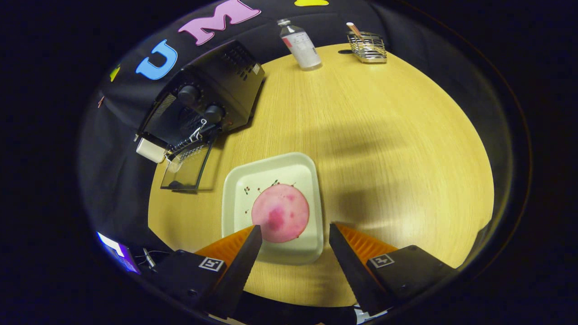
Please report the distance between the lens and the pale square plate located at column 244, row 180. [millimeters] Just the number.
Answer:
231
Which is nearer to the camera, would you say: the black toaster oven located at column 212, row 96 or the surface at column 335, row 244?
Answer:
surface at column 335, row 244
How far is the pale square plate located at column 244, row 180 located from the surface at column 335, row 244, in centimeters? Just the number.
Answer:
17.5
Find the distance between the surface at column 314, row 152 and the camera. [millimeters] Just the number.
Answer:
199
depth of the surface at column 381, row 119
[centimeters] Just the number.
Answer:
17.4
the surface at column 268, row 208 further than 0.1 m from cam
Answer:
yes
